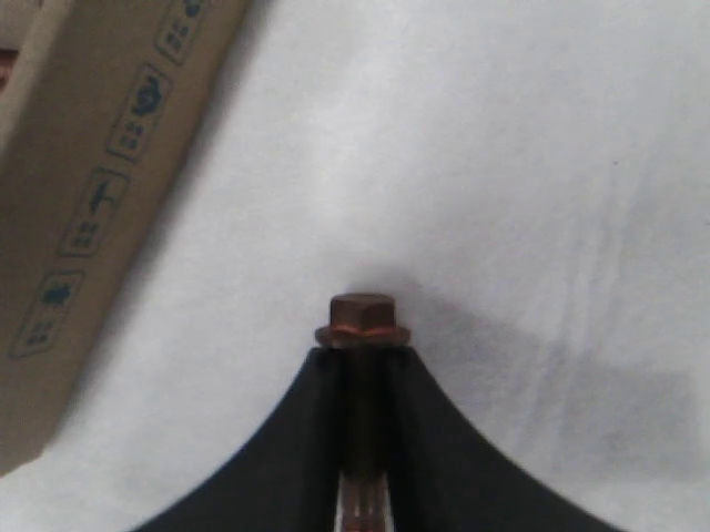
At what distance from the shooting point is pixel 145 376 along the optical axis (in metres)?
0.125

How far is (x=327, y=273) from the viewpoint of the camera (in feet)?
0.395

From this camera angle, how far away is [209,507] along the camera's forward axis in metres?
0.063

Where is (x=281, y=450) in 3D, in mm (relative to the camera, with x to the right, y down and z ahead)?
(-10, 29, 77)

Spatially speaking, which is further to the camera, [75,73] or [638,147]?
[638,147]

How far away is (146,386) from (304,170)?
60 millimetres

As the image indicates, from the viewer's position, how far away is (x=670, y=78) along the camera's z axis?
4.44 inches

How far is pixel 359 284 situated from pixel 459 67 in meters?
0.051

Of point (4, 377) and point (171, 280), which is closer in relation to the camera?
point (4, 377)

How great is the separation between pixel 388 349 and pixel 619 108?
0.069 metres

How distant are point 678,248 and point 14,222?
0.121 m

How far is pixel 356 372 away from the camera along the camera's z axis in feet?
0.356

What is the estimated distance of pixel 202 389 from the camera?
123 mm

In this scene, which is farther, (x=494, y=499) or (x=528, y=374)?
(x=528, y=374)

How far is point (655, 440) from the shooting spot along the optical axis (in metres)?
0.112

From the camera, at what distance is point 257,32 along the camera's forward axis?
12.3 centimetres

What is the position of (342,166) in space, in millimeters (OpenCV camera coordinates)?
(-3, -17, 120)
